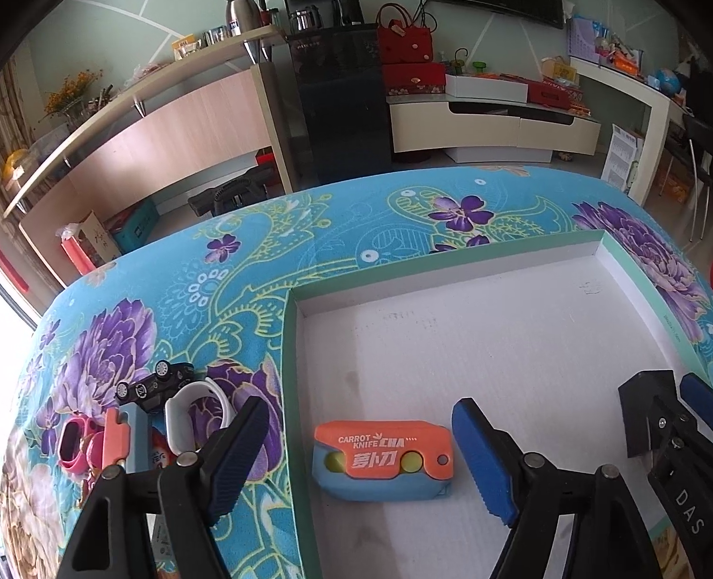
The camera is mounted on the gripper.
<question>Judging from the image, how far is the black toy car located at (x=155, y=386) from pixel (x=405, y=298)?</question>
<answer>193 millimetres</answer>
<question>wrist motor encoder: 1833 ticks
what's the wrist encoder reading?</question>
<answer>1833 ticks</answer>
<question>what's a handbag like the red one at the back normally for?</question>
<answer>Carrying personal belongings</answer>
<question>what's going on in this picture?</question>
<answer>Black gripper jaws reach over a table with a blue floral cloth, where an orange and blue packaged toy sits in a shallow white box and a few small items lie to the left, with room furniture behind.</answer>
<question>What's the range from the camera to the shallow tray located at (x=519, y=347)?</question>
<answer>169 millimetres</answer>
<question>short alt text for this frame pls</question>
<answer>Robot grippers over a flowery tabletop</answer>
